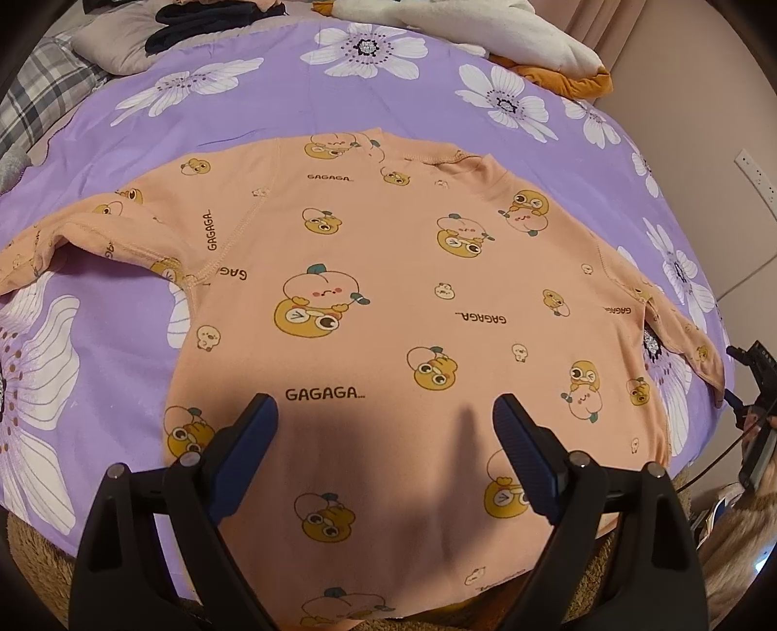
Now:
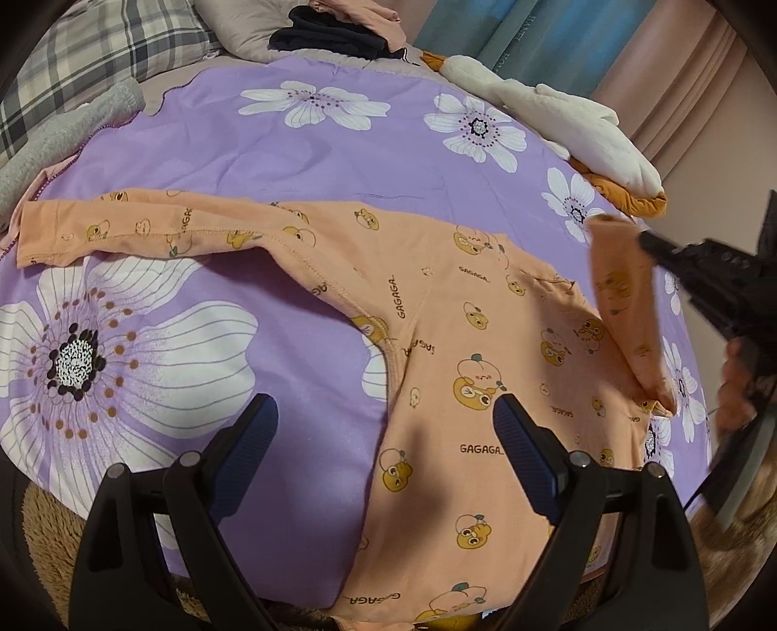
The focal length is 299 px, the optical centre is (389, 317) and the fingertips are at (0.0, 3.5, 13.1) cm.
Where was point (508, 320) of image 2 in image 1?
[378, 216]
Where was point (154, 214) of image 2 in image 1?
[23, 247]
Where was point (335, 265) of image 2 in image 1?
[137, 223]
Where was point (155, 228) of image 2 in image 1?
[24, 258]
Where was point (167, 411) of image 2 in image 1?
[40, 408]
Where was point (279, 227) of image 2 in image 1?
[90, 210]
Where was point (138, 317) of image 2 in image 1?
[21, 336]
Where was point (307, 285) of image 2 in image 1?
[99, 252]
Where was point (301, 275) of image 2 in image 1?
[93, 245]
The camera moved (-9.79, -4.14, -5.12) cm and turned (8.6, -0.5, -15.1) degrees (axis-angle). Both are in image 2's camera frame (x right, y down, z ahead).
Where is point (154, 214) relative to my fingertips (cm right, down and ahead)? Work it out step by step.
Match in image 1: (23, 247)
Lens distortion: too large to triangulate
Depth ≈ 14.5 cm
Right of the camera ≈ -15.8 cm
Down from the camera ≈ -6.9 cm
Offset = (right, down, depth) - fingertips = (-15.8, -6.9, 14.5) - (0.0, 3.5, 13.1) = (-15.8, -10.4, 1.4) cm
Is that point where the fingertips would close? no
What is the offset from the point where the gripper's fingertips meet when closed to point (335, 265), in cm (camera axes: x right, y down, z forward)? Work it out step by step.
Match in image 1: (137, 223)
Lens distortion: too large to triangulate
Depth ≈ 18.0 cm
Right of the camera = (x - centre x) * depth / focal length = (335 - 389) * 18.0 / 299 = -3.3 cm
Down from the camera = (y - centre y) * depth / focal length = (265 - 317) * 18.0 / 299 = -3.1 cm
Offset = (right, down, depth) - fingertips = (-3.3, -3.1, 18.0) - (0.0, 3.5, 13.1) = (-3.3, -6.6, 4.9) cm
Is that point where the fingertips would close? no
